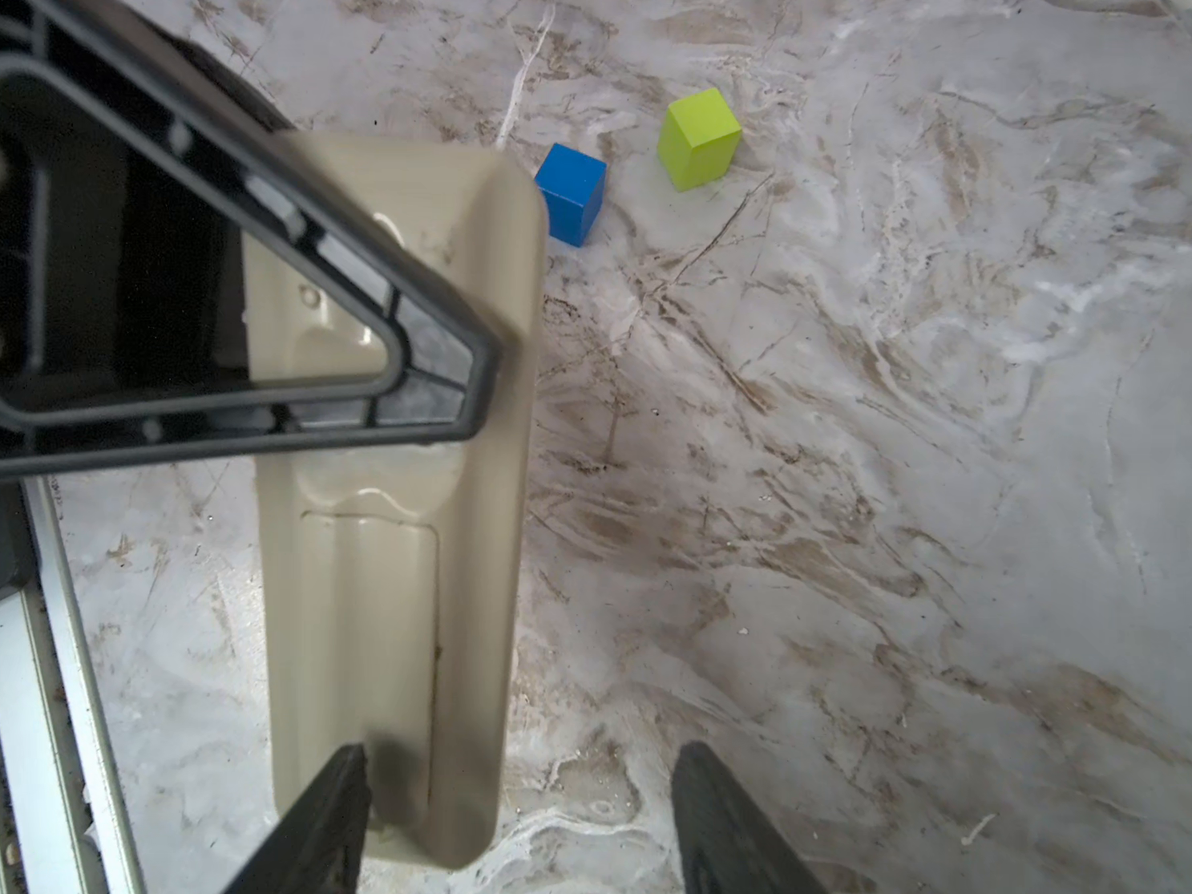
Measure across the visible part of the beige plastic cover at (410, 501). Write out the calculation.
Physical size ≈ 4.8 cm
Edge pixels: (257, 491), (522, 509)
Apparent size = √((522 - 257)² + (509 - 491)²) = 266 px
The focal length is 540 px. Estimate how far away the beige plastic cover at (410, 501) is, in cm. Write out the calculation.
Depth = focal length · physical size / apparent size = 540 · 4.8 / 266 = 9.7 cm
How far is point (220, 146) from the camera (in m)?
0.068
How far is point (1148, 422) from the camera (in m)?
0.263
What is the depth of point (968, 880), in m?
0.212
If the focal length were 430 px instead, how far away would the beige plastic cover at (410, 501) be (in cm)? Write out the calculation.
Depth = focal length · physical size / apparent size = 430 · 4.8 / 266 = 7.8 cm
